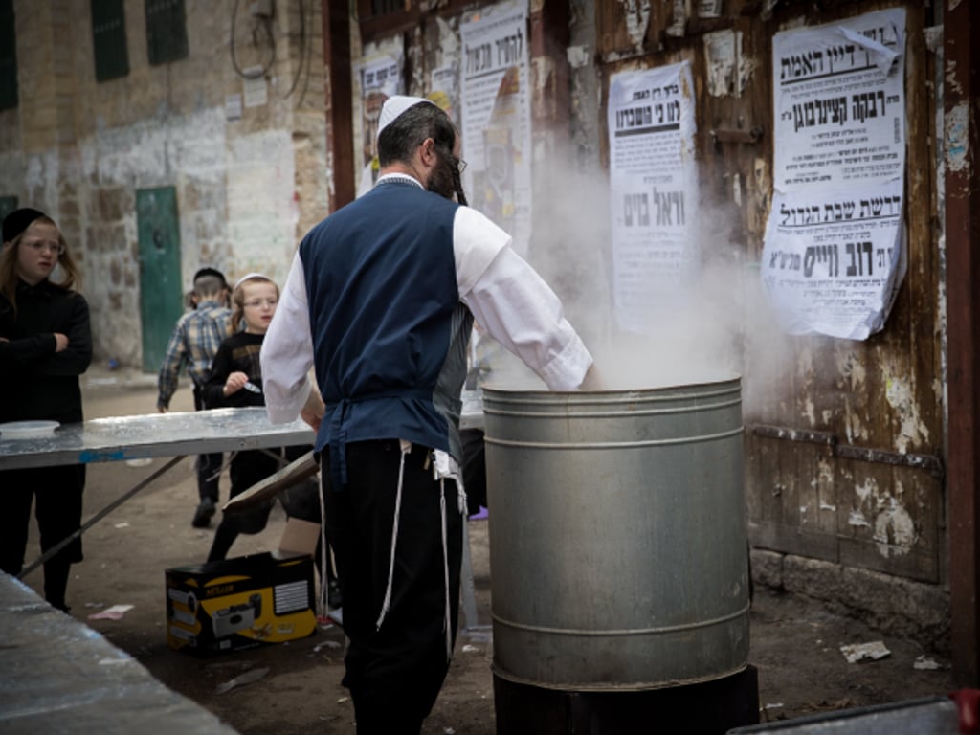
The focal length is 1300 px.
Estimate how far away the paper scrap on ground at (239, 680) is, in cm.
519.5
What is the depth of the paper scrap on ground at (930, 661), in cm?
492.6
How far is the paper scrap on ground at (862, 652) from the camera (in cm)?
509.8
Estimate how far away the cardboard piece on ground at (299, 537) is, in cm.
606.6
